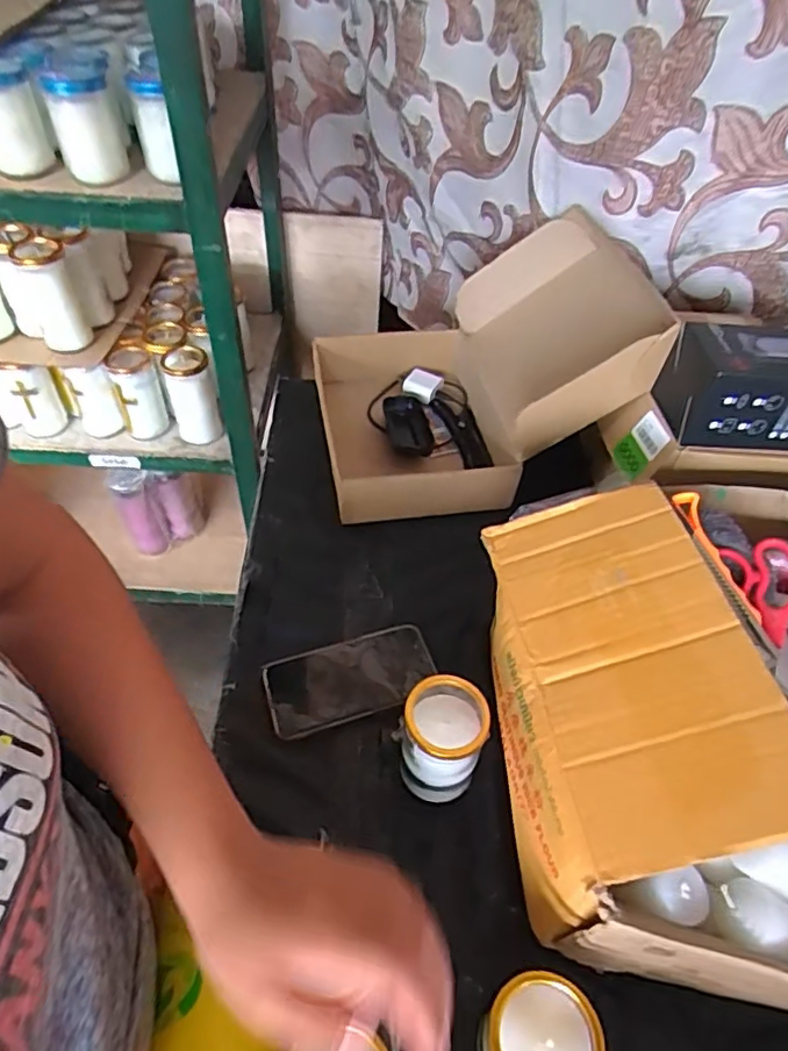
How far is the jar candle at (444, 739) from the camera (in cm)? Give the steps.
Edges: (444, 674), (444, 803)
Physical span ≈ 10.5 cm
Span in the image = 803 - 674 = 129 px
Focal length ≈ 650 px
Distance = focal length · physical span / span in the image = 650 · 10.5 / 129 = 52.9 cm
